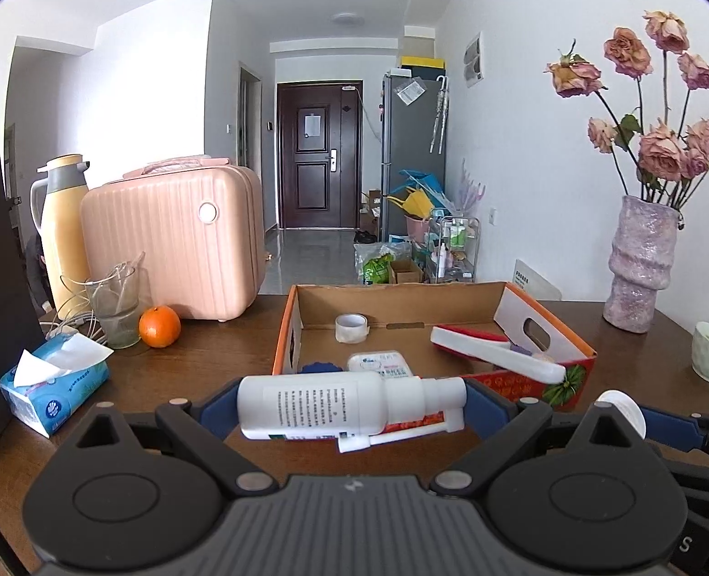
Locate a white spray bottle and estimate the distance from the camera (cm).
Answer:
[330,407], 11.7 cm

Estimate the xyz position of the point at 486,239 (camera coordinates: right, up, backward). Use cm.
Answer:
(77.0, 29.0, -187.9)

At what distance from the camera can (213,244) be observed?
17.72 inches

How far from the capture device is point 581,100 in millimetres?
846

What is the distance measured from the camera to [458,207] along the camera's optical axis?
244.2cm

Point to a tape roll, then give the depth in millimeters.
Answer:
(351,327), 452 millimeters

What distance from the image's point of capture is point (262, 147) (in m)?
3.83

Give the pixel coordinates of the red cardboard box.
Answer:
(558,387)

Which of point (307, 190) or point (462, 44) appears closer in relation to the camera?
point (462, 44)

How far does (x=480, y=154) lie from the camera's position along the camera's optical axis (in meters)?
1.95

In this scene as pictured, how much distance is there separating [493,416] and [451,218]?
1.94 meters

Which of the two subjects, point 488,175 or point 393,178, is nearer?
point 488,175

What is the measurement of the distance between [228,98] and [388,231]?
200.8 centimetres

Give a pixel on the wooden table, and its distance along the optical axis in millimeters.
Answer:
[212, 359], 413 millimeters

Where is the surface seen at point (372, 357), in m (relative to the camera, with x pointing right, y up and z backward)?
(0.018, -0.072, -0.351)

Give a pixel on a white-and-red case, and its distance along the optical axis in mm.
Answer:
(494, 355), 304 mm

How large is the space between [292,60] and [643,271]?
4.85 meters

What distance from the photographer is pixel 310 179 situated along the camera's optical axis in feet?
15.05

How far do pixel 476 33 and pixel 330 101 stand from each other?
284.3 cm

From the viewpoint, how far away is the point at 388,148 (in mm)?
2824

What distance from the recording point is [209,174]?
41.7 centimetres

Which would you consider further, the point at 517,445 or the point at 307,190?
the point at 307,190
